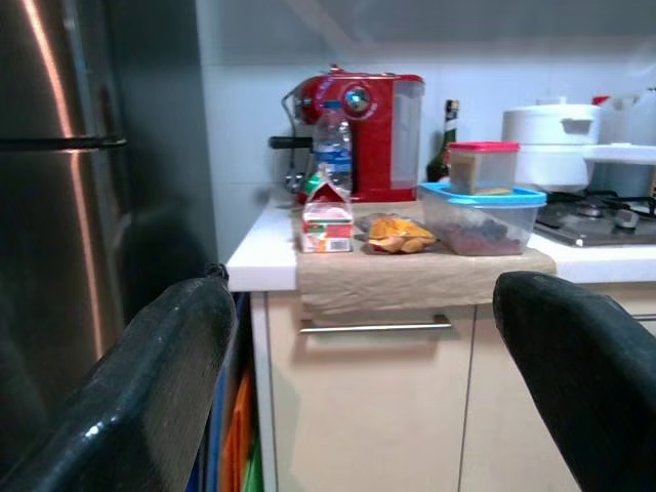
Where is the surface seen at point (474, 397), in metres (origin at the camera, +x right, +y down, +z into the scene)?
(0.209, 0.222, 0.615)

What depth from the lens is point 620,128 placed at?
898 millimetres

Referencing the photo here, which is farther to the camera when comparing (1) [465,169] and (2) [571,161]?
(2) [571,161]

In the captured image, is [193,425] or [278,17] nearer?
[193,425]

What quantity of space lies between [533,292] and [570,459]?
0.031 m

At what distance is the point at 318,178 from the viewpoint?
556mm

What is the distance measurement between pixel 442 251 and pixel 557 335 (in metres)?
0.494

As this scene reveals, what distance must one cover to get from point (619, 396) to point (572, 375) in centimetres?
1.1

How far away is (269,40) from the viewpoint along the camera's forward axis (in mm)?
945

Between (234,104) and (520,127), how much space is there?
637 millimetres

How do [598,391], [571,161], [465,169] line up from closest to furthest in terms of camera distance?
[598,391] → [465,169] → [571,161]

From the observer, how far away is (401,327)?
549 millimetres

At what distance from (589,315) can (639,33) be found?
1241 millimetres

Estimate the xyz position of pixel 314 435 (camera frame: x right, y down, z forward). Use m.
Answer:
(-0.027, 0.278, 0.617)

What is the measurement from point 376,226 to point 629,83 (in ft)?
2.901

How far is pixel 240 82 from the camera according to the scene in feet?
3.182

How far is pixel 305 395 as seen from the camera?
0.595m

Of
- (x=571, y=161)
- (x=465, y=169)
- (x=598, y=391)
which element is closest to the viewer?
(x=598, y=391)

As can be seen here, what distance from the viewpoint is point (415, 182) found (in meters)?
0.872

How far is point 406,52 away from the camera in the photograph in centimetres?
96.6

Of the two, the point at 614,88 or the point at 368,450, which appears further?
the point at 614,88

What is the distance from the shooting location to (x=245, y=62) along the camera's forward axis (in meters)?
0.956

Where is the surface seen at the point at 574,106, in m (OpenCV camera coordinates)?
(0.473, -0.276, 0.811)
